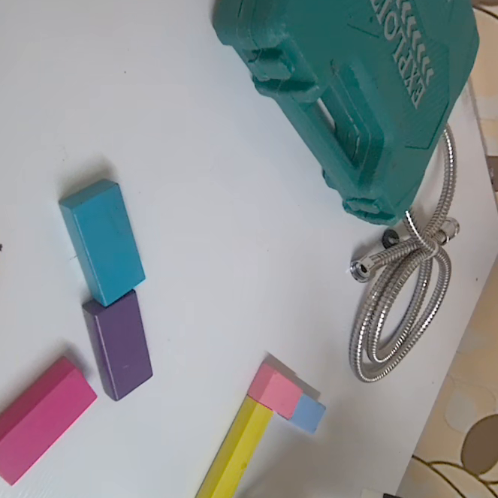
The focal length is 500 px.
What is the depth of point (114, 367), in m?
0.30
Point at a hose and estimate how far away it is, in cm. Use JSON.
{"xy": [411, 258], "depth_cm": 52.8}
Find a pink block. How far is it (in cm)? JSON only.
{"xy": [25, 430], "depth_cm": 26.4}
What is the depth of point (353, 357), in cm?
53.7
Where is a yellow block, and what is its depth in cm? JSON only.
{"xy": [236, 451], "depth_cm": 41.1}
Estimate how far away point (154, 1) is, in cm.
27.0
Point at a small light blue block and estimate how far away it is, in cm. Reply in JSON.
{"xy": [95, 214], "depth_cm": 26.3}
